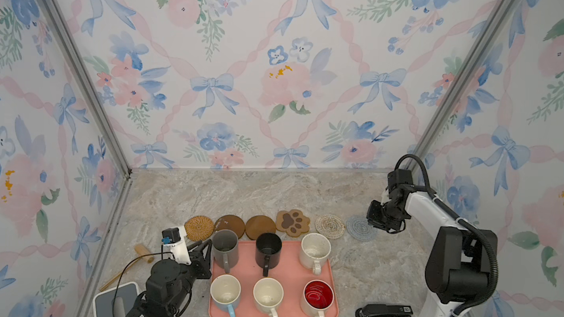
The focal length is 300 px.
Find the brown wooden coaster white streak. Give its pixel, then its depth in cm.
(231, 222), 105.8 cm
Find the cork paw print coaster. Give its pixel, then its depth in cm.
(293, 222), 106.2 cm
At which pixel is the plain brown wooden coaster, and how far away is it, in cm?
(255, 226), 105.0 cm
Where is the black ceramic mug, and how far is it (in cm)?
(268, 247), 93.8 cm
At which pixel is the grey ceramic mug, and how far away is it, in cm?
(225, 242), 90.3 cm
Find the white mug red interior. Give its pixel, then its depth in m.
(318, 295), 0.874 m
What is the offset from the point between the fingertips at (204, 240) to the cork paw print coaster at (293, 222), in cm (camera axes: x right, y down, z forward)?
27.6, -2.6, 28.1
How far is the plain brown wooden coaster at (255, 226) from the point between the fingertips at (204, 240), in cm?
30.3
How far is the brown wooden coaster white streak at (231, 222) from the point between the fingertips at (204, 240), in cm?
28.4
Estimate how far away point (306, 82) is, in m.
0.982
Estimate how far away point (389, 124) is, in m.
1.099
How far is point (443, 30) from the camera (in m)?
0.847
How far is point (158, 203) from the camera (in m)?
1.127
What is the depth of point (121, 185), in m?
1.241
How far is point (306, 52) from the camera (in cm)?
90.4
